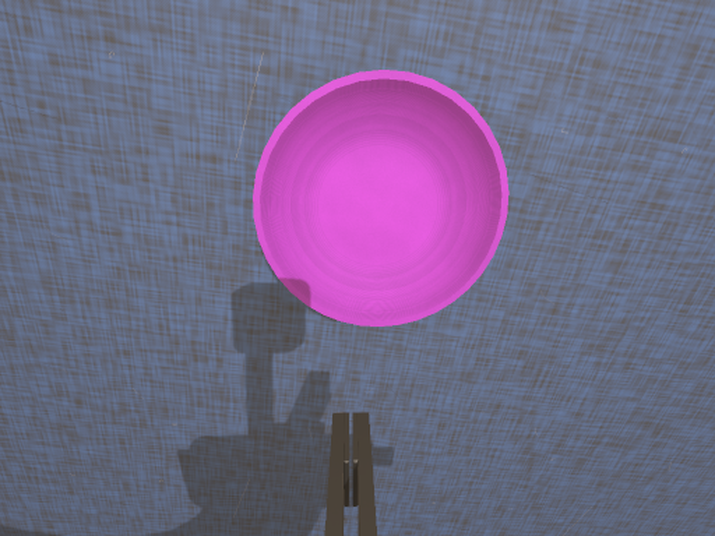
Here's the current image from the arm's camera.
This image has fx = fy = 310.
(1) Depth ordering question: the spot at (458,28) in front of the spot at (555,517) relative to the camera?
Solution: Yes.
(2) Depth ordering question: the spot at (503,353) in front of the spot at (409,64) relative to the camera?
Solution: No.
(3) Depth ordering question: the spot at (541,378) in front of the bowl at pixel (380,198) relative to the camera?
Solution: No.
(4) Depth ordering question: the spot at (233,374) in front of the spot at (606,92) relative to the camera?
Solution: No.
(5) Please estimate how far the spot at (606,92) lies from the bowl at pixel (380,198). Roughly is fine.
Solution: 11 cm.
(6) Give the 3D distance separating the spot at (458,28) and the spot at (555,517). Roughly is fine.
Solution: 35 cm.
